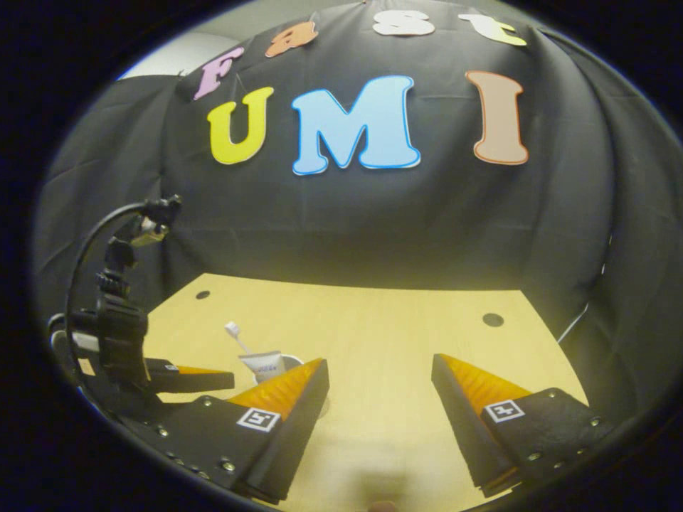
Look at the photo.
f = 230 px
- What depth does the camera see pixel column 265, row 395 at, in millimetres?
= 95
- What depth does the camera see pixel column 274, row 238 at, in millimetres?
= 679
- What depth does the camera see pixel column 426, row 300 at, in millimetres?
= 512
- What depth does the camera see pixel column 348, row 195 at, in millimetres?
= 549
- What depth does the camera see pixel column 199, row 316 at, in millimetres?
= 487
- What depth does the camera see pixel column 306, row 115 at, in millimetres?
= 503
